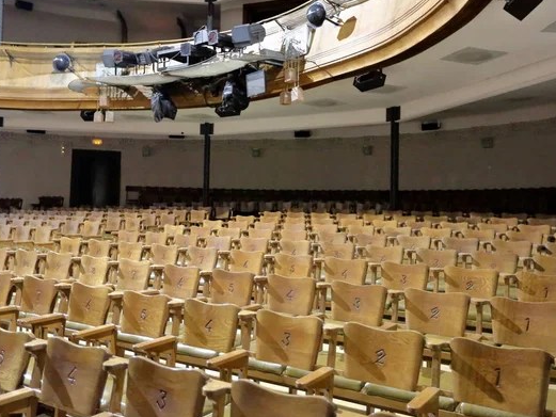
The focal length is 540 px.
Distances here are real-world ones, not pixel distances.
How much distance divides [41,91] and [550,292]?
31.0 feet

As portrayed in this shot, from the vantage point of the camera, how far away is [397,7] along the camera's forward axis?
247 inches

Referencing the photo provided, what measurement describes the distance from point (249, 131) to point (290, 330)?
9.39 m

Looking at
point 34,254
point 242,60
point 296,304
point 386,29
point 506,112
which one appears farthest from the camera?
point 506,112

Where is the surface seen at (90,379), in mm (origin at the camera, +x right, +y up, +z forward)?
(-788, -716, 2263)

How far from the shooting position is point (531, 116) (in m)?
10.4

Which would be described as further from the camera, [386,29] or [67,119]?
[67,119]

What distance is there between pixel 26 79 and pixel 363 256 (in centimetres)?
776

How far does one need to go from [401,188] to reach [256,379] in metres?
10.8

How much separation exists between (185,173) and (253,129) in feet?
14.6

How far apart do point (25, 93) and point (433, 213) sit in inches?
311

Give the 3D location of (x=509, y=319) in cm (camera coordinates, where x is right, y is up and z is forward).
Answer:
(126, -60, 297)

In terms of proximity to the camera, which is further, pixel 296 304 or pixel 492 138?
pixel 492 138

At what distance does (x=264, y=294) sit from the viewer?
15.3 feet

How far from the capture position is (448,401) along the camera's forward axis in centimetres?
241

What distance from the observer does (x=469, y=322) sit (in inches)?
155

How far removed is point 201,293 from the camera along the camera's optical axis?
526 cm

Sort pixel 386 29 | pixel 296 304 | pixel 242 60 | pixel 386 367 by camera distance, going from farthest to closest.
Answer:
1. pixel 242 60
2. pixel 386 29
3. pixel 296 304
4. pixel 386 367

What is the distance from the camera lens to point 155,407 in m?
2.09

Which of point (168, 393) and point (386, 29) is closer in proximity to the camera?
point (168, 393)

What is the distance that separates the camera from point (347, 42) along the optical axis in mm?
7157

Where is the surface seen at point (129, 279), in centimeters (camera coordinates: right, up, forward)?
(-122, -59, 444)

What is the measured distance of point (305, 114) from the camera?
36.3 ft
